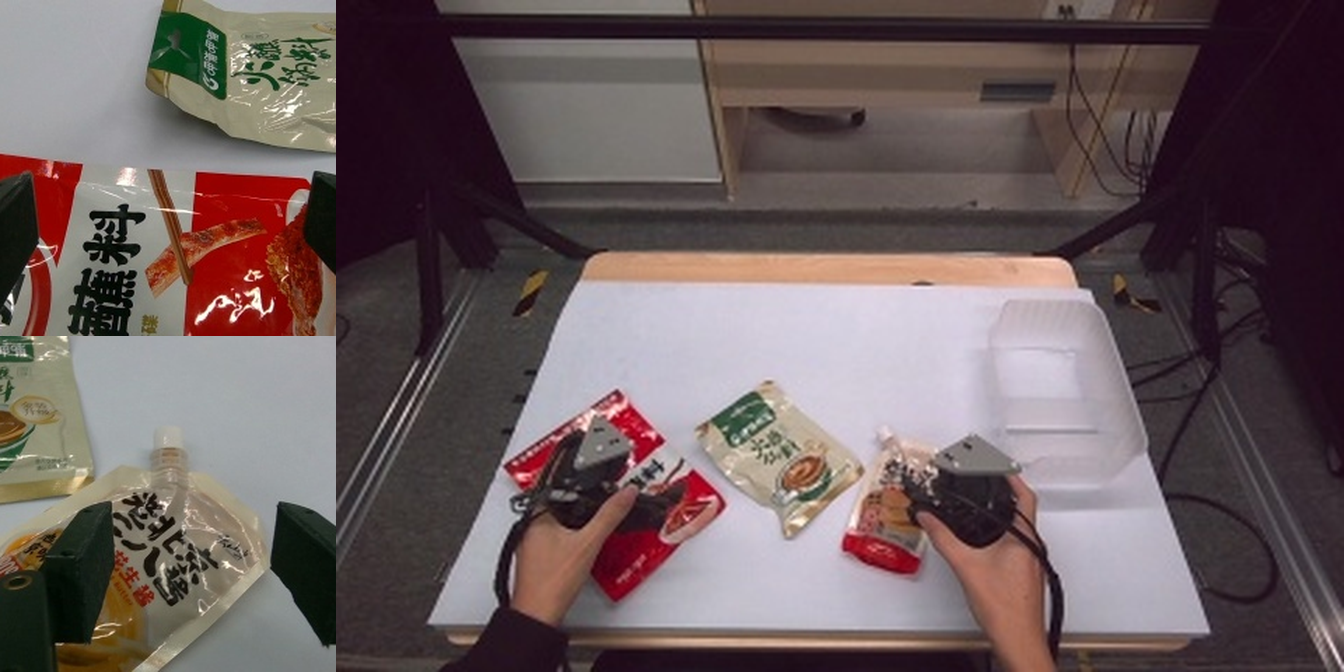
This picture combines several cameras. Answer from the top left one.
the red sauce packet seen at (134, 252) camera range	5.0 inches
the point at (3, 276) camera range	2.7 inches
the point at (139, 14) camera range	9.2 inches
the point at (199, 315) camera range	4.4 inches
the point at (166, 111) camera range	7.2 inches
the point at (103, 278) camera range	4.9 inches
